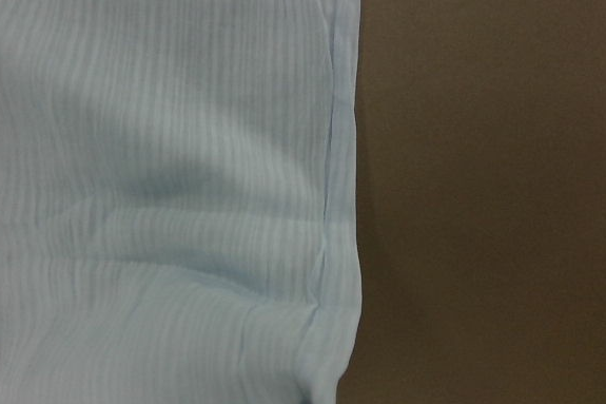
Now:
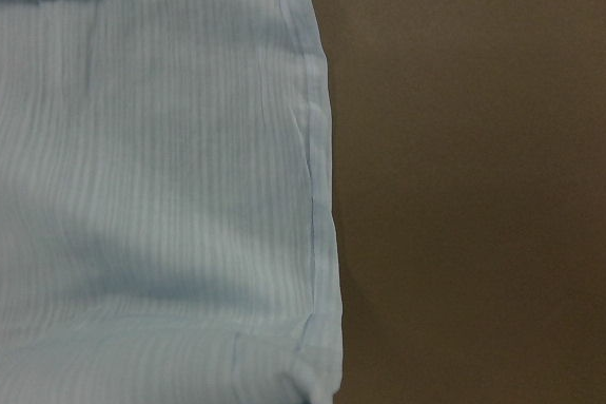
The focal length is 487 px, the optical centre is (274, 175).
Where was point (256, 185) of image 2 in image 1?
[272, 75]
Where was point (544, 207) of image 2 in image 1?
[583, 121]
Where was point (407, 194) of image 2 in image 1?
[436, 97]
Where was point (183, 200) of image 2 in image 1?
[189, 86]
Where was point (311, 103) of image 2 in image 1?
out of view
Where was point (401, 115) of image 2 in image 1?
[435, 11]
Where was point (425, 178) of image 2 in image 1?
[457, 82]
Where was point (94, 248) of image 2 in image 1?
[85, 133]
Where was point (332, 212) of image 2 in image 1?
[354, 110]
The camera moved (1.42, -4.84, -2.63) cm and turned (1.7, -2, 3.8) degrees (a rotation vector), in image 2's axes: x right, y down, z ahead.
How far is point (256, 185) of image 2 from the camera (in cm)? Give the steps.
Match in image 1: (272, 75)
Lens distortion: small
Without the rotation = (272, 75) rotated by (-1.7, 2, -3.8) degrees = (283, 90)
Shift in y = 90 - 185 = -95 px
Pixels from centre = 90 - 175 = -85 px
Depth = (focal length * move down - pixels from centre * move ahead) / shift = (487 * (-4.84) - (-85) * (-2.63)) / (-95) = (-2357.08 - 223.55) / (-95) = -2580.63 / (-95) = 27.2 cm
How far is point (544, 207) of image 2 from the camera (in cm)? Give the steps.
Match in image 1: (583, 121)
Lens distortion: small
Without the rotation = (583, 121) rotated by (-1.7, 2, -3.8) degrees = (602, 113)
Shift in y = 113 - 207 = -94 px
Pixels from centre = 113 - 175 = -62 px
Depth = (focal length * move down - pixels from centre * move ahead) / shift = (487 * (-4.84) - (-62) * (-2.63)) / (-94) = (-2357.08 - 163.06) / (-94) = -2520.14 / (-94) = 26.8 cm
